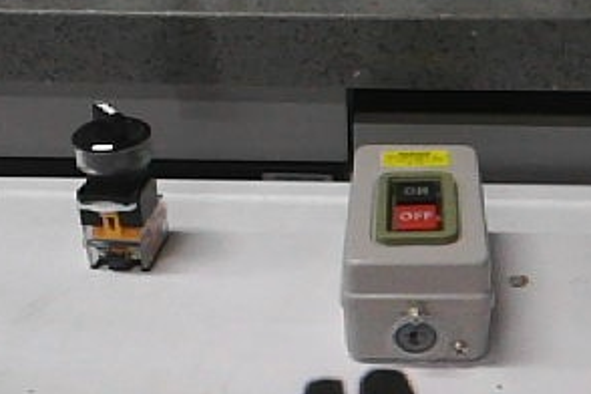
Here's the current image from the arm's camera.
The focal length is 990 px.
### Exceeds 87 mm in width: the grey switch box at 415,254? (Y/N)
N

